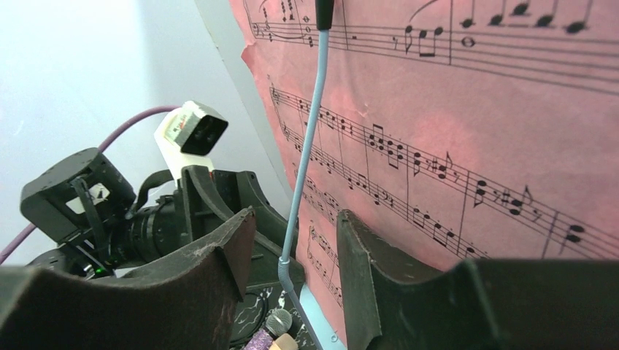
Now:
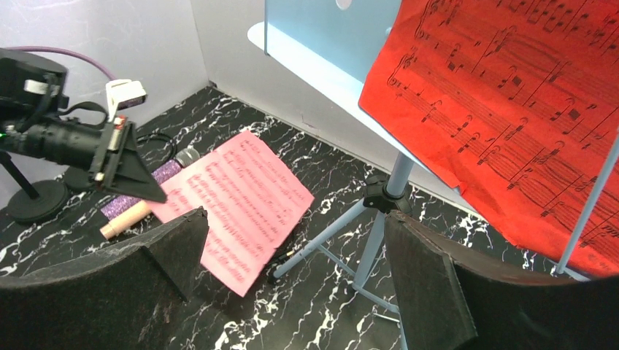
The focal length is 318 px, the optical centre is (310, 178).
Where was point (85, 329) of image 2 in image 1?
on the gripper
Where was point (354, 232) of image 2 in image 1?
out of view
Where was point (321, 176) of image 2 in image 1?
hidden
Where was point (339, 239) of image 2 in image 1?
out of view
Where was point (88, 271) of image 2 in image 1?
on the gripper
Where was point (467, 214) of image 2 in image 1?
out of view
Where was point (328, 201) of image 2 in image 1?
out of view
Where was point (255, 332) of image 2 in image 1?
out of view
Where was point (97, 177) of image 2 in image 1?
out of view
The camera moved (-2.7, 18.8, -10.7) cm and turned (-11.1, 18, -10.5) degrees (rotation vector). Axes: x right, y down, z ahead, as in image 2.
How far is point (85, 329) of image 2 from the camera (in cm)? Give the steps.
Match in image 1: it moves with the camera, so can't triangulate
Depth by eye ~ 6.8 cm
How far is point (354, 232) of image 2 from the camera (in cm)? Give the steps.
Match in image 1: out of view, so can't triangulate
Depth by eye ~ 68.2 cm
